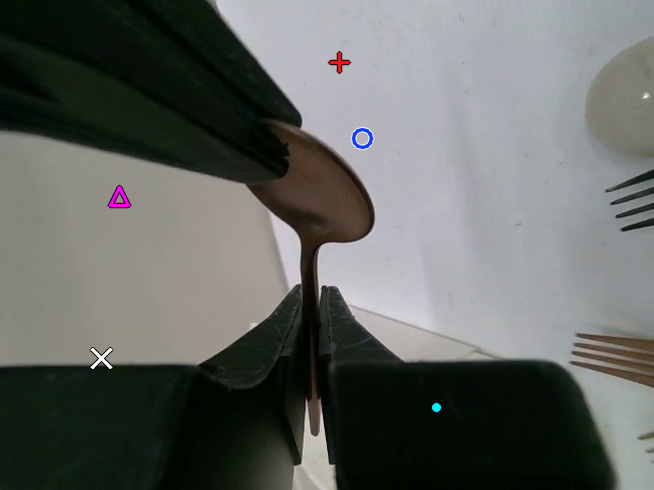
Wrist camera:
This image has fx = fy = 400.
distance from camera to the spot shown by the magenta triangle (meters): 0.412
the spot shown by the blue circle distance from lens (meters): 0.311
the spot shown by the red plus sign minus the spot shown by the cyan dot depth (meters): 0.274
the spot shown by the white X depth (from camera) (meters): 0.409
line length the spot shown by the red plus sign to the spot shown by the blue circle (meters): 0.060
